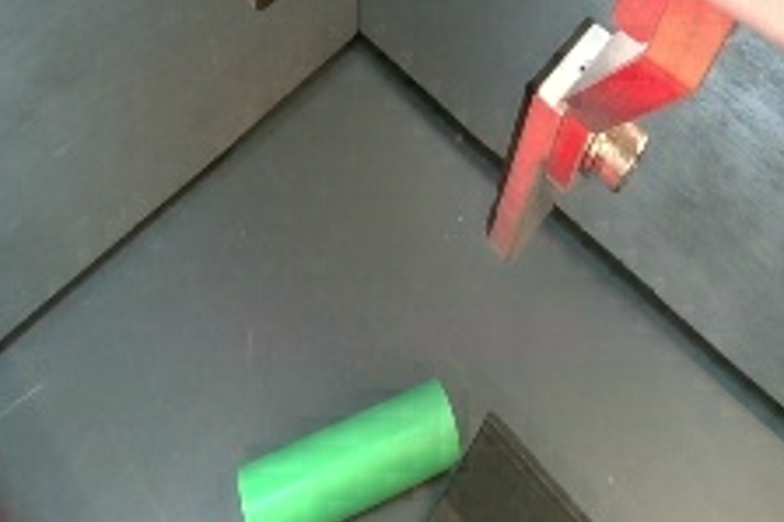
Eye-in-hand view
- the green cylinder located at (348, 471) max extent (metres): 0.100
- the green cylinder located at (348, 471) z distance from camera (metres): 0.243
